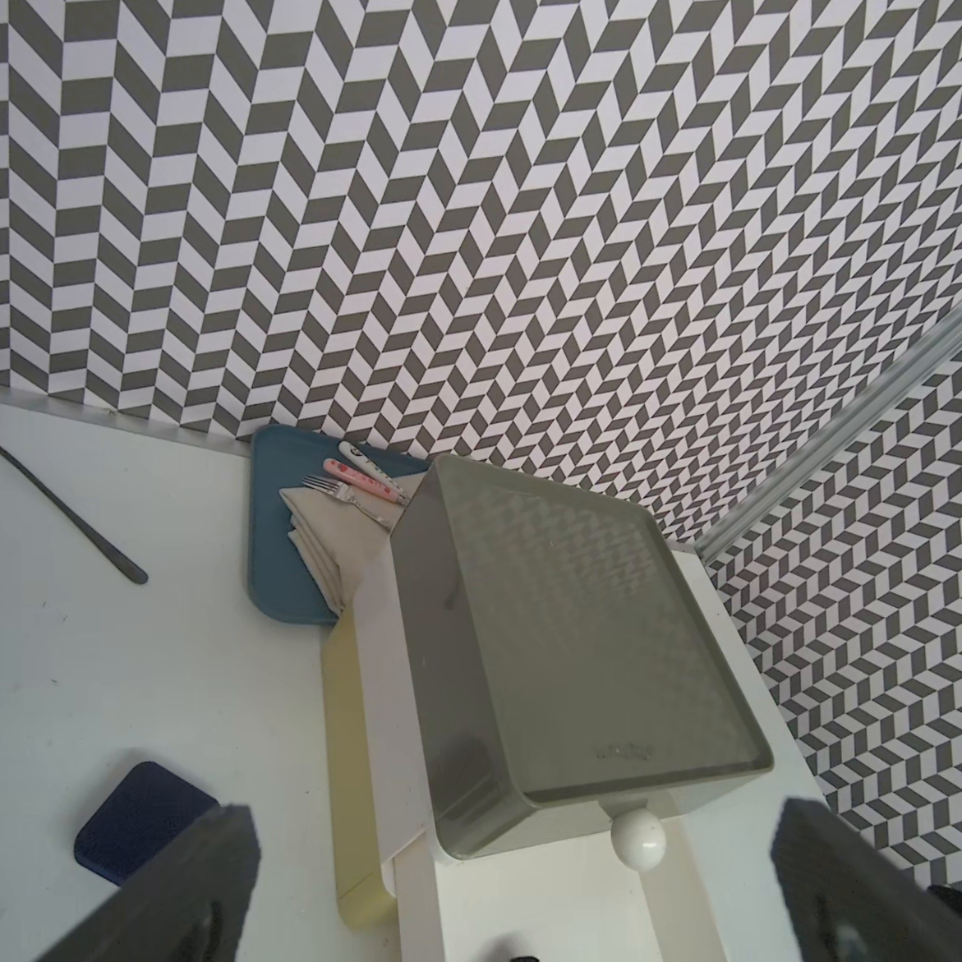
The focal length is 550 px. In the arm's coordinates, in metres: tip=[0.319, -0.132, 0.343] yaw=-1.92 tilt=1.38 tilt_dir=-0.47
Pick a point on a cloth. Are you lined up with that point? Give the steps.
Cloth: pixel (335, 536)
Spot straight below the gripper: below the image
Offset right in the image ≈ 0.007 m
Offset up in the image ≈ 0.321 m
Image right, in the arm's axes = (cos(yaw), sin(yaw)) = (cos(-1.92), sin(-1.92)) = (-0.342, -0.940)
Image up, in the arm's axes = (-sin(yaw), cos(yaw)) = (0.940, -0.342)
Move = offset right * image right + offset up * image up = 0.007 * (-0.342, -0.940) + 0.321 * (0.940, -0.342) = (0.299, -0.116) m
New position = tip + move = (0.319, -0.132) + (0.299, -0.116) = (0.618, -0.248) m
Distance to move = sqrt(0.299^2 + (-0.116)^2) = 0.321 m
Lined up (within 0.02 m)? 0.321 >= 0.02, so no
